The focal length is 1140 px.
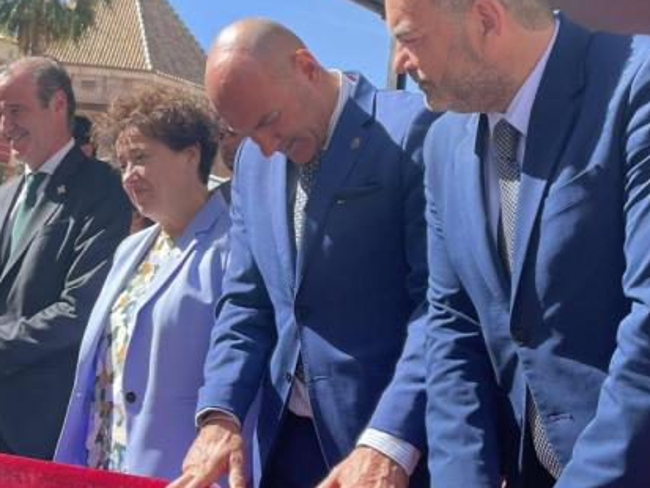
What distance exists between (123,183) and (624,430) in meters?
2.18

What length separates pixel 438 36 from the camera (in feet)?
6.49

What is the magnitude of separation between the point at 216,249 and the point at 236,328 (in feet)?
1.88

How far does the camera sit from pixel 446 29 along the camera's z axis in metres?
1.97

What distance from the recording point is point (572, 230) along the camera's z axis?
1.87 metres

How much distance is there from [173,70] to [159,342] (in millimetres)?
45896

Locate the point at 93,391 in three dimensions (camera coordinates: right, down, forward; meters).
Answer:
(-0.68, 0.44, 3.32)

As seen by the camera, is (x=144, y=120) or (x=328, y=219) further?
(x=144, y=120)

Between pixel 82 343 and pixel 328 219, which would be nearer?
pixel 328 219

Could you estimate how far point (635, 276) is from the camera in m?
1.75

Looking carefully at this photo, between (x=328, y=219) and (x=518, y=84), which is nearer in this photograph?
(x=518, y=84)

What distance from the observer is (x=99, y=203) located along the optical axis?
374 cm

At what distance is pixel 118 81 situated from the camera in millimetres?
42919

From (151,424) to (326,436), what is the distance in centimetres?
71

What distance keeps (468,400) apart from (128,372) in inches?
56.4

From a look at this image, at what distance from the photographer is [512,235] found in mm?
1987

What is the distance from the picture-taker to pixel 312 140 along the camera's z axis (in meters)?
2.81

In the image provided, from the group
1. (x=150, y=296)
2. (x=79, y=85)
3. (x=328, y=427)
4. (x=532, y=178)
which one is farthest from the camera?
(x=79, y=85)

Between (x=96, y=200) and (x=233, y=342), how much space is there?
118cm

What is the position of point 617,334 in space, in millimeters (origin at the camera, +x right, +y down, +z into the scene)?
(431, 134, 1797)

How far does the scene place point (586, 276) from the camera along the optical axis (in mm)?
1865

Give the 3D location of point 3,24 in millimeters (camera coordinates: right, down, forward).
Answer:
(-8342, -5745, 28693)

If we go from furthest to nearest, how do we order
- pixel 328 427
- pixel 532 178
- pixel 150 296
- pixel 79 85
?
pixel 79 85
pixel 150 296
pixel 328 427
pixel 532 178
